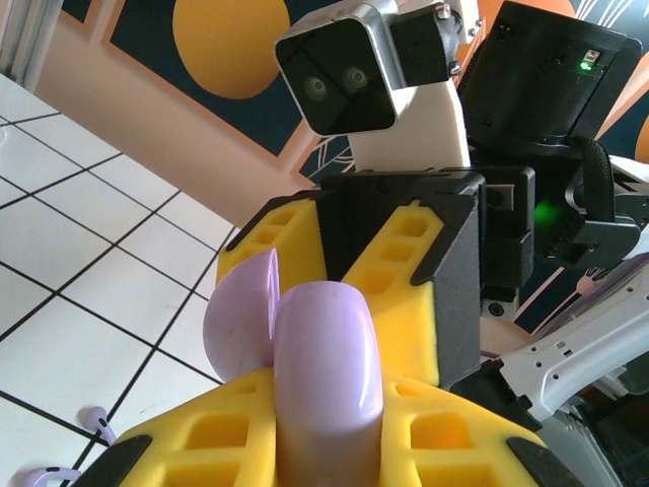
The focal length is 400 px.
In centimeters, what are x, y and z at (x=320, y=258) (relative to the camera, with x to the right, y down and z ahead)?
(-0.1, 0.5, 16.3)

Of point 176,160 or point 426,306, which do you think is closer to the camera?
point 426,306

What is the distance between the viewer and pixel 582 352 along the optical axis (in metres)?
0.397

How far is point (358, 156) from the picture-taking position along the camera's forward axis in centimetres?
18.4

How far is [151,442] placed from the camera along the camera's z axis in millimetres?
62

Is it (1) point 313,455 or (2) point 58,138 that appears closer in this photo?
(1) point 313,455

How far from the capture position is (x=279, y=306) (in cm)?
8.0

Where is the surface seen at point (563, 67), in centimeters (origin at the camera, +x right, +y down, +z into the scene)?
(10.6, -7.9, 17.5)

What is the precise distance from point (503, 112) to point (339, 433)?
180mm

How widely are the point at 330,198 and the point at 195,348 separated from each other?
0.996ft

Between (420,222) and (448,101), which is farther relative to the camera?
(448,101)

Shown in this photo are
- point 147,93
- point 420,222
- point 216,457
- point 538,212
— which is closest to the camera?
point 216,457

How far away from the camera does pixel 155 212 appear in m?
0.542

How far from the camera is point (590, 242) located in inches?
8.68

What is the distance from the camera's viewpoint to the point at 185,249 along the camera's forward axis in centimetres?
52.1

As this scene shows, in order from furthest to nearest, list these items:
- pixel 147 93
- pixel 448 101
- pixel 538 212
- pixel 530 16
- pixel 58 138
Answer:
pixel 147 93 → pixel 58 138 → pixel 538 212 → pixel 530 16 → pixel 448 101

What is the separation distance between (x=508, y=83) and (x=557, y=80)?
2.0 centimetres

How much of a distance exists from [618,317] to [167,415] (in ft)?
1.495

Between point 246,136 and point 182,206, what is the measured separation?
161 millimetres

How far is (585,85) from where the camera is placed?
0.181 m

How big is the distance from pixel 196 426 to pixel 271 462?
0.017 meters

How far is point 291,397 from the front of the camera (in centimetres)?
6.6

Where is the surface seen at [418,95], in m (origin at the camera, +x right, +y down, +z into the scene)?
(0.036, -0.057, 0.152)
